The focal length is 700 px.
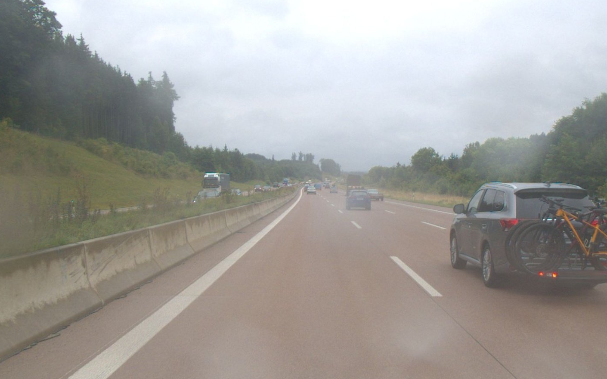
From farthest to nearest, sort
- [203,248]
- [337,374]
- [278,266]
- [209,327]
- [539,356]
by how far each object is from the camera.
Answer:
1. [203,248]
2. [278,266]
3. [209,327]
4. [539,356]
5. [337,374]

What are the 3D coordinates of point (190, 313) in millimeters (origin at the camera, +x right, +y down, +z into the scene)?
(-1406, 1466, 8705)

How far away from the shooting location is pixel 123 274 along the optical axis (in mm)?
10660

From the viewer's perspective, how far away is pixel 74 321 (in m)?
7.93

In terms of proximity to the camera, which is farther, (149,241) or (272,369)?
(149,241)

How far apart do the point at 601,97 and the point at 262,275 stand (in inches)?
2846

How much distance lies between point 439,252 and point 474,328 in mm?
9561

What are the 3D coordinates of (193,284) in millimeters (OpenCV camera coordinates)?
(-1740, 1441, 11167)

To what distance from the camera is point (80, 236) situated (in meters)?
10.1

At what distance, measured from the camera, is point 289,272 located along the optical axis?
13.1 metres

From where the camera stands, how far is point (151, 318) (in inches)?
322

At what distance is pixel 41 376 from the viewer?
18.9ft

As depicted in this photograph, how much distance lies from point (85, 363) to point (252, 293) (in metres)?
4.25

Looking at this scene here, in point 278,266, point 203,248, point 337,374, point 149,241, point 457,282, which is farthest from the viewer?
point 203,248

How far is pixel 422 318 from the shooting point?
8.31 m

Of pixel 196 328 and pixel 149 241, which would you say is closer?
pixel 196 328

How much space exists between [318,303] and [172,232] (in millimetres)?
5762

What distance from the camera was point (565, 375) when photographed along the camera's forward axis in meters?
5.75

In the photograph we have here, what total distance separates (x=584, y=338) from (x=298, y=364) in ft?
10.6

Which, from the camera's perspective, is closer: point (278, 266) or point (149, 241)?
point (149, 241)

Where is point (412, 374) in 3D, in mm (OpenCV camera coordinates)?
(912, 1477, 5796)

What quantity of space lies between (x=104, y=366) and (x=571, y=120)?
79.2 m

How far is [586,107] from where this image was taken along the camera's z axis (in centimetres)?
7797
